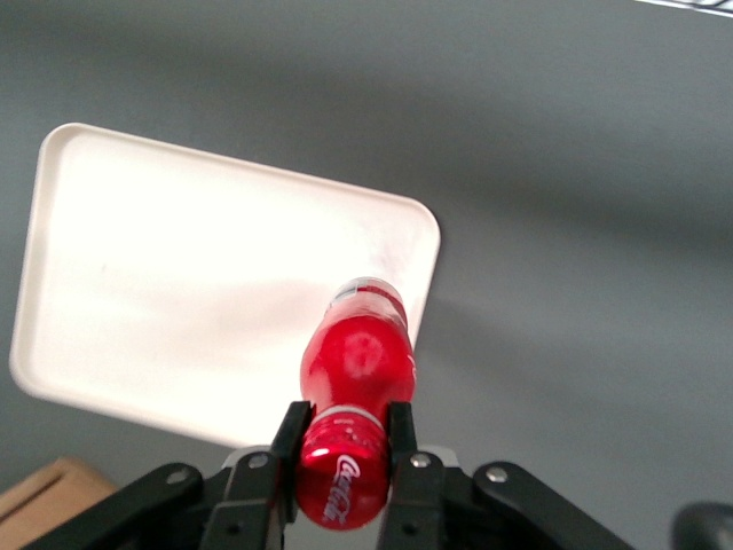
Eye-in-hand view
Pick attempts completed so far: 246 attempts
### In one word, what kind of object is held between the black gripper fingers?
Bottle

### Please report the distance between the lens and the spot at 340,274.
410 millimeters

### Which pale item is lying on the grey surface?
A white rectangular tray

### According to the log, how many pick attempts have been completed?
246 attempts

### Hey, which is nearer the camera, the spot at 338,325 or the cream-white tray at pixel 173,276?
the spot at 338,325

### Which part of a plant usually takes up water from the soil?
The roots

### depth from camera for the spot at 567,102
390 millimeters

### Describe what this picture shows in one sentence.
A black gripper holds a red Coca-Cola bottle near a white rectangular tray on a grey surface.

